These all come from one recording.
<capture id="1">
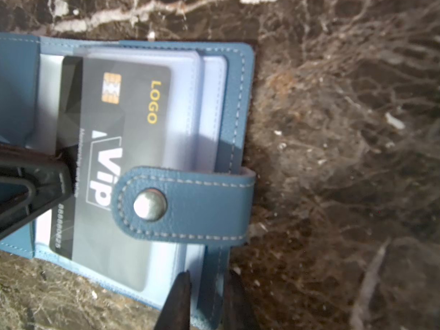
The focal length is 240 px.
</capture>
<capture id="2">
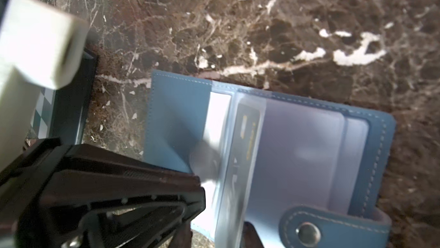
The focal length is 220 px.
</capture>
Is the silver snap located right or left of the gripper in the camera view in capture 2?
Right

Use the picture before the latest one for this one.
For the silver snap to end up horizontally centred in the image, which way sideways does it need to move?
Right

